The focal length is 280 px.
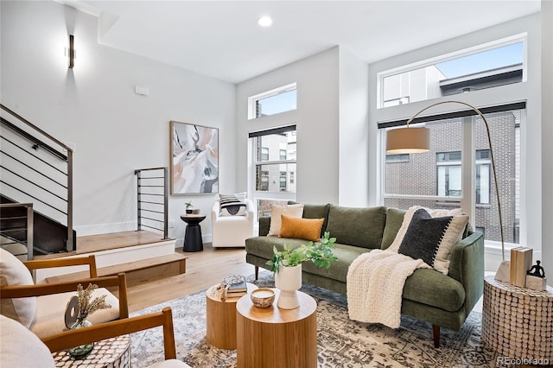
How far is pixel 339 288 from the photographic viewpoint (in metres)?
2.43

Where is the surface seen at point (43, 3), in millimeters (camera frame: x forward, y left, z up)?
(3457, 2837, 2195)

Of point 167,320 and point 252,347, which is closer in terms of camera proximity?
point 167,320

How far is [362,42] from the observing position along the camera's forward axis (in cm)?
385

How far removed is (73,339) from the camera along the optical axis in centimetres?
103

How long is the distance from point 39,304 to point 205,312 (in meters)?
1.21

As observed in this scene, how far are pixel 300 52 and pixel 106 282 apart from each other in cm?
387

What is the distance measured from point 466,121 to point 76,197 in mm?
5135

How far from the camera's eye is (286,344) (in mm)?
1465

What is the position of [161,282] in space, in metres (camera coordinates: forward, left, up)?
(3.16, 1.29, -1.10)

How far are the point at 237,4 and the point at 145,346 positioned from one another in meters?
3.29

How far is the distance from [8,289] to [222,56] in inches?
156

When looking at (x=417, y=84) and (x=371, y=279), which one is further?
(x=417, y=84)

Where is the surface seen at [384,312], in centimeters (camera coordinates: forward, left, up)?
(207, -78, -93)

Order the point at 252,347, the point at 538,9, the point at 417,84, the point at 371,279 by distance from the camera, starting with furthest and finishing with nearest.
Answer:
the point at 417,84 > the point at 538,9 > the point at 371,279 > the point at 252,347

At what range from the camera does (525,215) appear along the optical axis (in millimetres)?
3123

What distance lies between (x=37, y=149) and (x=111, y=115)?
1.01 metres

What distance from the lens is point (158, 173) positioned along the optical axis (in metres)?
4.55

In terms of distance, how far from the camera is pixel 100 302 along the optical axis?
1.26 m

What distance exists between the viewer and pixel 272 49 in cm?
412

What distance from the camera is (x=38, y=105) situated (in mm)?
3496

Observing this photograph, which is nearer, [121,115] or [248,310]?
[248,310]

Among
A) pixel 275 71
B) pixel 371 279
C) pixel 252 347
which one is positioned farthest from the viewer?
pixel 275 71
